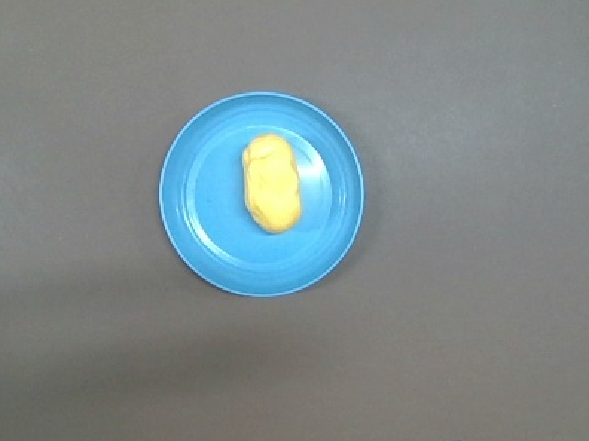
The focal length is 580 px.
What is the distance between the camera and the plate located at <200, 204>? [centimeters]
approx. 56.8cm

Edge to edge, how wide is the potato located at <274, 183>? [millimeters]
approx. 50mm

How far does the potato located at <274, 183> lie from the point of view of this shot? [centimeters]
approx. 51.7cm

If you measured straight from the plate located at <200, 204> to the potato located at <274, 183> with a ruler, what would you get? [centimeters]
approx. 9.3cm

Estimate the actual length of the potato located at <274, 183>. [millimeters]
approx. 91mm

